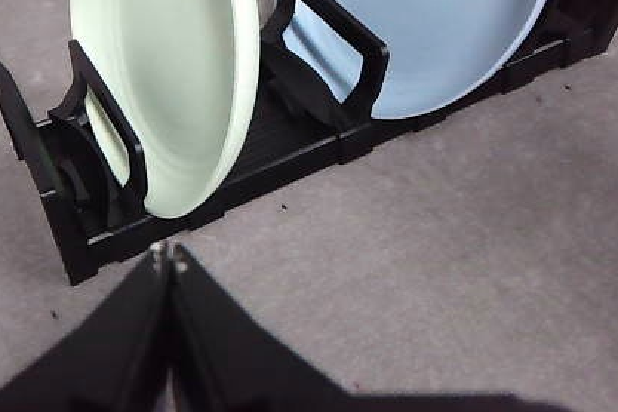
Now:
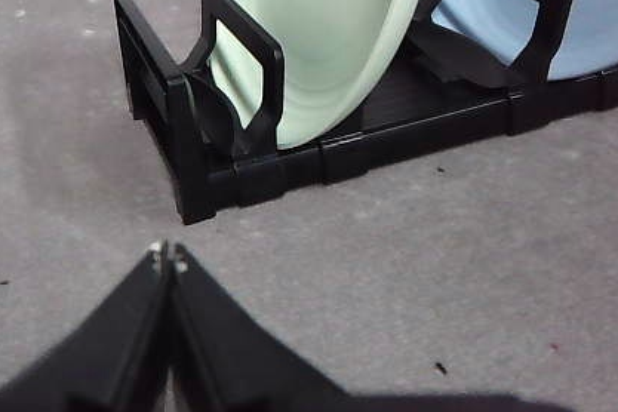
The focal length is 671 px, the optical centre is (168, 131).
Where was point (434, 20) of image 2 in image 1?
[285, 39]
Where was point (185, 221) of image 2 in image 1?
[72, 282]
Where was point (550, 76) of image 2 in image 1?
[373, 115]
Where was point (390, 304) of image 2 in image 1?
hidden
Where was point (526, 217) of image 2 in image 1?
[347, 255]
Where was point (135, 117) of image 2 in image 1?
[19, 157]
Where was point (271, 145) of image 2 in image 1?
[141, 210]
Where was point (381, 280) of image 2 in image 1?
hidden
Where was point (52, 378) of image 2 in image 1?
on the gripper
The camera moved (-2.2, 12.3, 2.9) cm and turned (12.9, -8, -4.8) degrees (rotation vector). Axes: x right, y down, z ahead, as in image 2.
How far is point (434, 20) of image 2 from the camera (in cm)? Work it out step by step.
In image 1: (285, 39)
Lens distortion: small
Without the rotation = (285, 39) rotated by (-12.9, 8, 4.8) degrees = (385, 205)
Shift in y = 205 - 20 = 185 px
Pixels from centre = 205 - 131 = 74 px
Depth = (focal length * move down - pixels from centre * move ahead) / shift = (671 * 12.3 - 74 * 2.9) / 185 = (8253.3 - 214.6) / 185 = 8038.7 / 185 = 43.5 cm
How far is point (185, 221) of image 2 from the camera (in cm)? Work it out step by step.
In image 1: (72, 282)
Lens distortion: small
Without the rotation = (72, 282) rotated by (-12.9, 8, 4.8) degrees = (143, 444)
Shift in y = 444 - 221 = 223 px
Pixels from centre = 444 - 131 = 313 px
Depth = (focal length * move down - pixels from centre * move ahead) / shift = (671 * 12.3 - 313 * 2.9) / 223 = (8253.3 - 907.7) / 223 = 7345.6 / 223 = 32.9 cm
